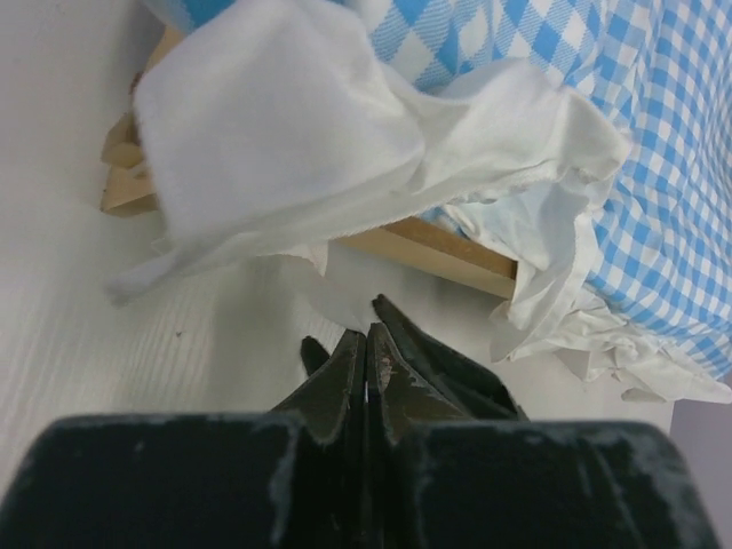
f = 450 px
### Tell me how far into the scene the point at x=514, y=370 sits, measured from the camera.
397 mm.

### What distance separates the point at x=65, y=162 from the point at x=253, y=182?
151 mm.

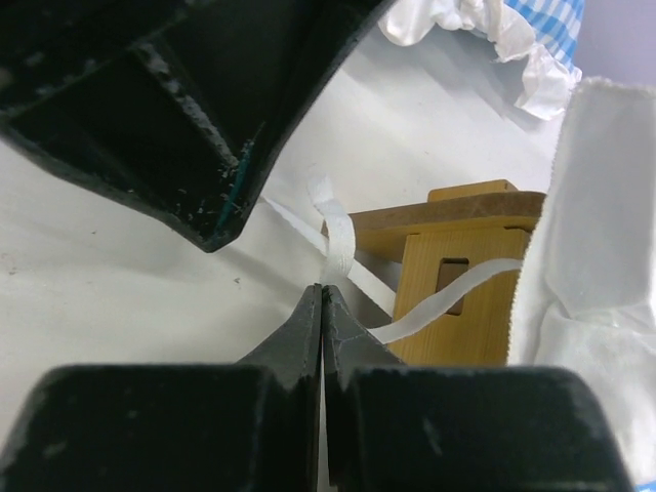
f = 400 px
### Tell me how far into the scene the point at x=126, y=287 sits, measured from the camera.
148 mm.

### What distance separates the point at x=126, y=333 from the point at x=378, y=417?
142 mm.

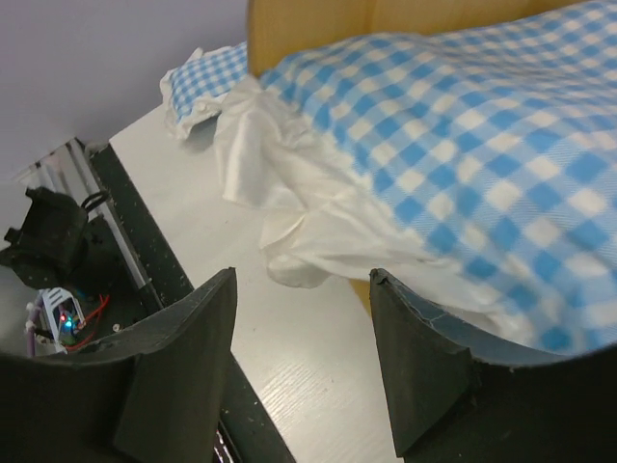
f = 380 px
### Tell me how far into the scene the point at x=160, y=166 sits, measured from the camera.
558 mm.

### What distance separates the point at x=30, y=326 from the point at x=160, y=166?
267 mm.

